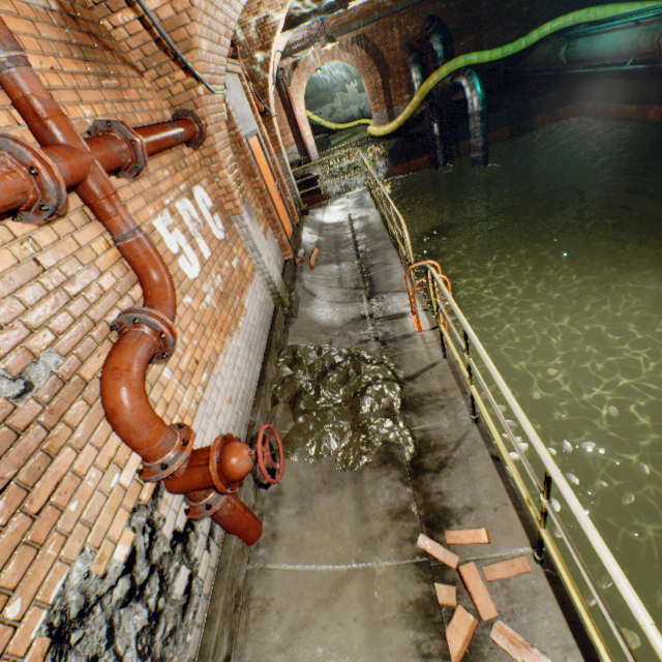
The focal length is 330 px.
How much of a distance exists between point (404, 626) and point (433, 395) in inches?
84.1

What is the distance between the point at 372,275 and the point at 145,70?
4462 mm

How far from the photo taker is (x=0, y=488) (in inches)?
51.7

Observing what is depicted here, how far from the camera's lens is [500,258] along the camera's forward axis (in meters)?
15.1

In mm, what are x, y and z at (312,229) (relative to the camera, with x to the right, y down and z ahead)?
(-485, -2729, 8867)

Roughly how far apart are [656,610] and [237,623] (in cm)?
719

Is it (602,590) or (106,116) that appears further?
(602,590)

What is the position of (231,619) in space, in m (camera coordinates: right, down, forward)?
(-0.68, 1.96, 2.25)

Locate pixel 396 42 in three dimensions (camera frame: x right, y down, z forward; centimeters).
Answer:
(293, -1283, 1474)

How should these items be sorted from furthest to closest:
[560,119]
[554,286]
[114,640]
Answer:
[560,119], [554,286], [114,640]

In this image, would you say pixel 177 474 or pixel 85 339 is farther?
pixel 177 474

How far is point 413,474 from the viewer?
320 centimetres

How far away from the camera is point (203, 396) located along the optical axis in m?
2.79

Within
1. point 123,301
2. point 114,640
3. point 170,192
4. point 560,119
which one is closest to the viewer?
point 114,640

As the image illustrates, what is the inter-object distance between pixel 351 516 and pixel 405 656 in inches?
37.4

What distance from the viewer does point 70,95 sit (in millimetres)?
2240

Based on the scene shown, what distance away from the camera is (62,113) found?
1880 mm

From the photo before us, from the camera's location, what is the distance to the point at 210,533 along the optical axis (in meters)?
2.43

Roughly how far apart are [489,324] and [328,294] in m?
8.16

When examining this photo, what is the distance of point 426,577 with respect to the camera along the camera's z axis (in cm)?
245

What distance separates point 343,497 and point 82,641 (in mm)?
2020

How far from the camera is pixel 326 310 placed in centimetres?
565

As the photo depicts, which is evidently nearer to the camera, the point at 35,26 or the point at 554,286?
the point at 35,26
